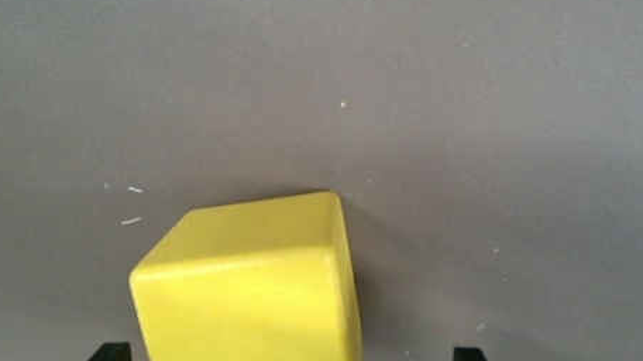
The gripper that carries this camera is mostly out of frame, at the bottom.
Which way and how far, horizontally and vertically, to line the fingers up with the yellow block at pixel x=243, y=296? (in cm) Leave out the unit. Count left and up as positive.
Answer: [1.0, 3.3]
